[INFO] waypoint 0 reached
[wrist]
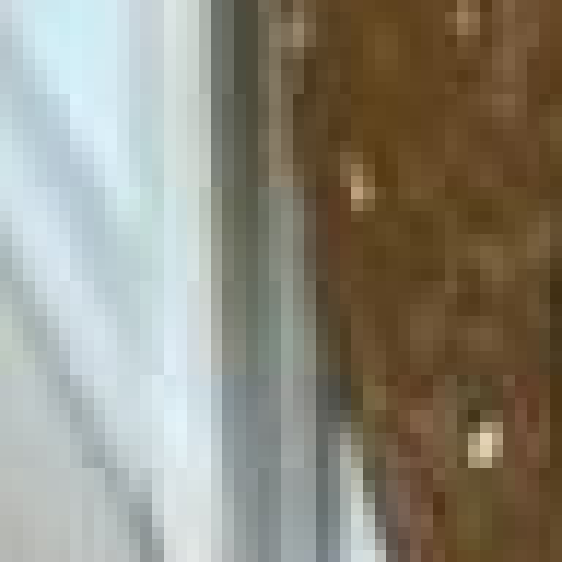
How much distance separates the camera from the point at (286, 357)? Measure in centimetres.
11.3 centimeters
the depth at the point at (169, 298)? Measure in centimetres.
11.3 centimeters
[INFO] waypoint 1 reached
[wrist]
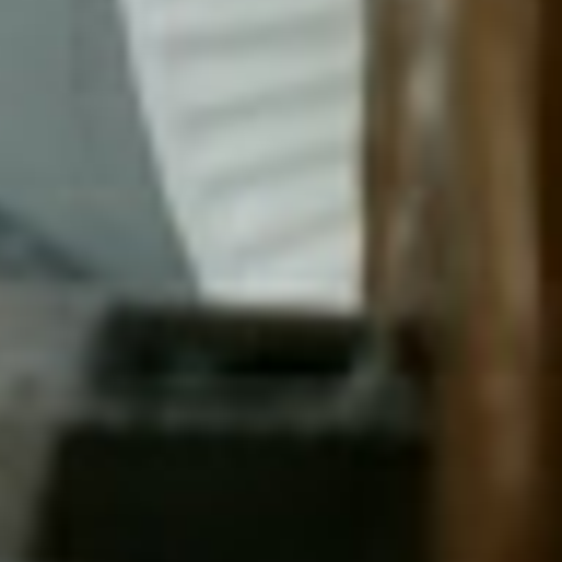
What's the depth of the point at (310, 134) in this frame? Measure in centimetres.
22.2 centimeters
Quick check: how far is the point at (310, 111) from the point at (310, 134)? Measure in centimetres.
0.3 centimeters
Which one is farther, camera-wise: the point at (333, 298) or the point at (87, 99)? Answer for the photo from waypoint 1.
the point at (87, 99)
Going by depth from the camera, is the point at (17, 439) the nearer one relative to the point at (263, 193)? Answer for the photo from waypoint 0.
no
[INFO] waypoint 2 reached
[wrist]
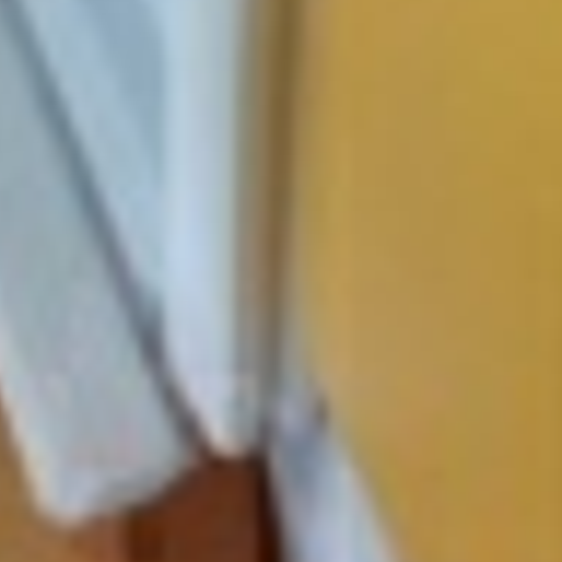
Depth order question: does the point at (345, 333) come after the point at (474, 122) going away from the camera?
yes
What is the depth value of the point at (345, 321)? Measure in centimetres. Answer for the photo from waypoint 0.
10.1 centimeters
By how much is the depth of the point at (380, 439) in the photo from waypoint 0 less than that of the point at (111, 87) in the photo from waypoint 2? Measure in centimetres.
4.0 centimeters
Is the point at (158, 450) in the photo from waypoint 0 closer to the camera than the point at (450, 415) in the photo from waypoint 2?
no
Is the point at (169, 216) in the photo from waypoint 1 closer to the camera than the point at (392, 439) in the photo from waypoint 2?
no
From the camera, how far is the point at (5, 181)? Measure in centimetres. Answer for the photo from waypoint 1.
28.6 centimeters
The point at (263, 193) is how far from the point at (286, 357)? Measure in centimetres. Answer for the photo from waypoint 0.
1.2 centimeters
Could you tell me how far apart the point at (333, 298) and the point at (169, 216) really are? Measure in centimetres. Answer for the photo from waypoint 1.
4.8 centimeters
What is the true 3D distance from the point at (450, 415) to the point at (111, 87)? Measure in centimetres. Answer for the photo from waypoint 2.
5.4 centimeters
